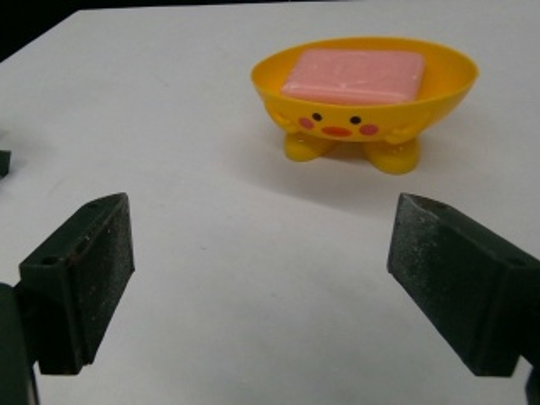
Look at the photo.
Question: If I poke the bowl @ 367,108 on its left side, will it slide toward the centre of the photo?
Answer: no

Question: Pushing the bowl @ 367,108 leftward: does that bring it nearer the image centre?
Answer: yes

